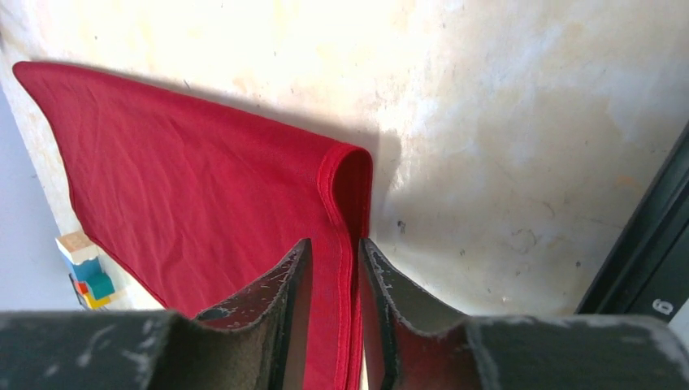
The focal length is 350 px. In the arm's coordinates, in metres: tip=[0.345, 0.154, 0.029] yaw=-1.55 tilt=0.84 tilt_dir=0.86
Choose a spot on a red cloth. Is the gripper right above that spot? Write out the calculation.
Red cloth: pixel (206, 183)
Going straight down, the gripper lands at: (344, 240)
Offset right in the picture ≈ -0.118 m
Offset up in the picture ≈ 0.001 m
Picture right, in the arm's axes = (cos(yaw), sin(yaw)) = (cos(-1.55), sin(-1.55)) = (0.021, -1.000)
Picture up, in the arm's axes = (-sin(yaw), cos(yaw)) = (1.000, 0.021)
Move = offset right × picture right + offset up × picture up = -0.118 × (0.021, -1.000) + 0.001 × (1.000, 0.021) = (-0.001, 0.118) m
Goal = tip + move = (0.345, 0.154) + (-0.001, 0.118) = (0.344, 0.272) m
Length of the move = √((-0.001)² + 0.118²) = 0.118 m
Lined up (within 0.02 m)? 0.118 ≥ 0.02, so no
